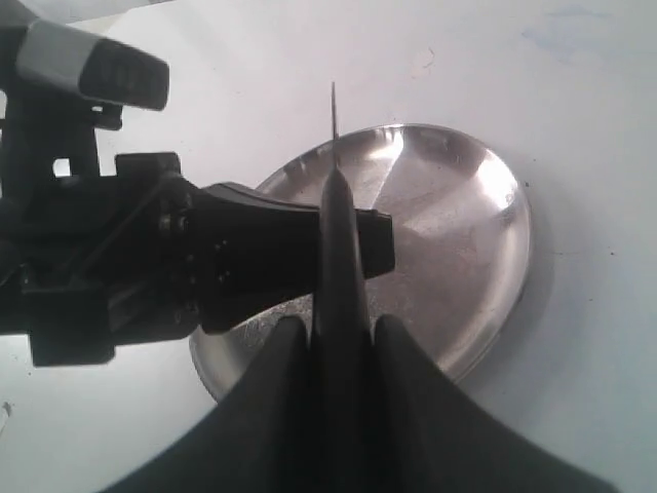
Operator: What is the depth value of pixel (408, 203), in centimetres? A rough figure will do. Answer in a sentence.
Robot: Measured from the camera, pixel (408, 203) is 38 centimetres away.
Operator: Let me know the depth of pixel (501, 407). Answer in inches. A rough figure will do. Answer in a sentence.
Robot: Pixel (501, 407) is at a depth of 10 inches.
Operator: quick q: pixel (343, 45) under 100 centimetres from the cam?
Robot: yes
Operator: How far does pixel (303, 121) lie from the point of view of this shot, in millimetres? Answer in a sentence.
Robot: In camera coordinates, pixel (303, 121) has a depth of 530 millimetres.
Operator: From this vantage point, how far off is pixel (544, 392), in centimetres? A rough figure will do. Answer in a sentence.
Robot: In this image, the depth of pixel (544, 392) is roughly 26 centimetres.
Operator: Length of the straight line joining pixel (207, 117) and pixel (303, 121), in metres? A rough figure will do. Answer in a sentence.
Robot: In the real scene, pixel (207, 117) and pixel (303, 121) are separated by 0.16 metres, point to point.
